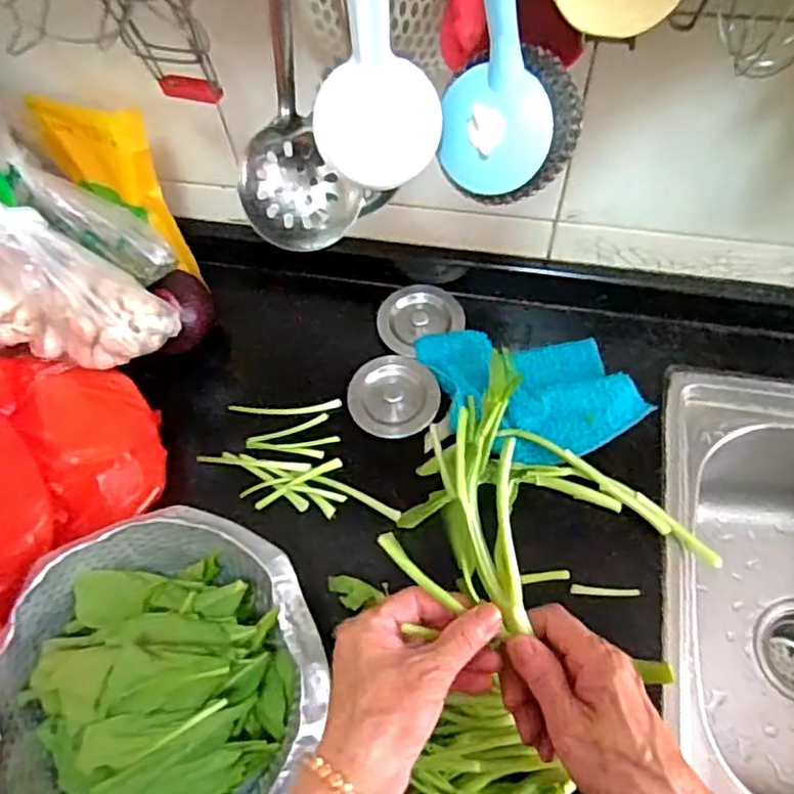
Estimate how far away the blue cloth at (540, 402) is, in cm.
64.1
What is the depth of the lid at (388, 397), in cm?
63.2
